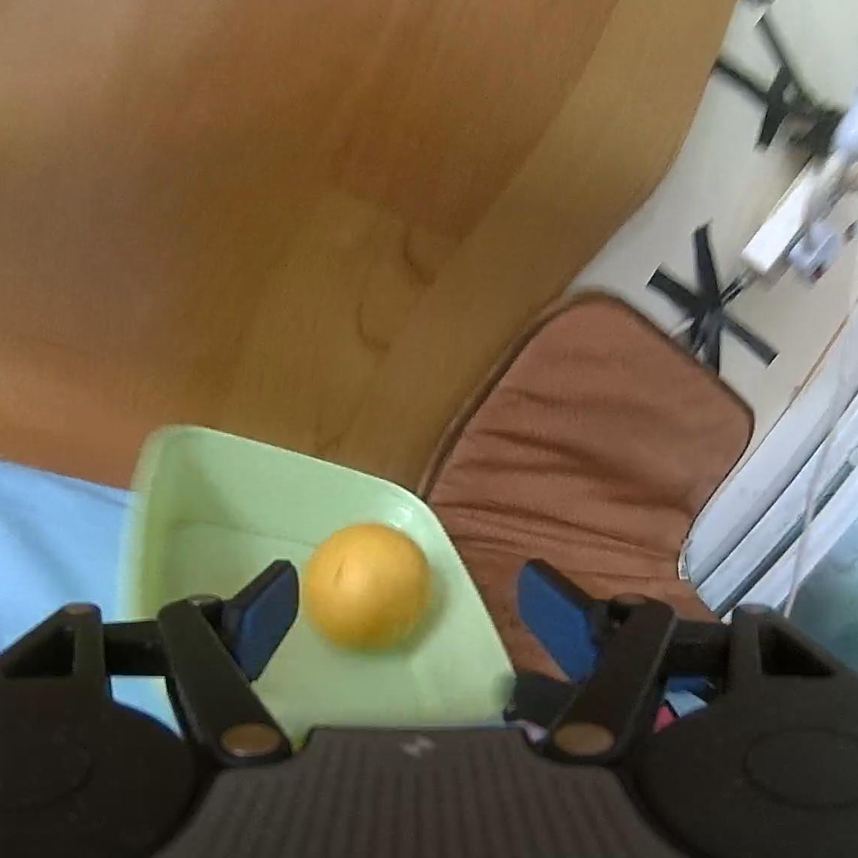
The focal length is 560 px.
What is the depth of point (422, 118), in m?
0.247
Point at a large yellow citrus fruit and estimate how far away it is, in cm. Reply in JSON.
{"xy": [367, 584], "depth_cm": 25.5}
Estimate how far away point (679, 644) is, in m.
0.086
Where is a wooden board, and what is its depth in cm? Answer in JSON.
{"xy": [120, 179], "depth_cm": 22.6}
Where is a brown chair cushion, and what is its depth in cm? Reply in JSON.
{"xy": [593, 444], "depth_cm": 43.5}
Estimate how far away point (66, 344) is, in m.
0.272
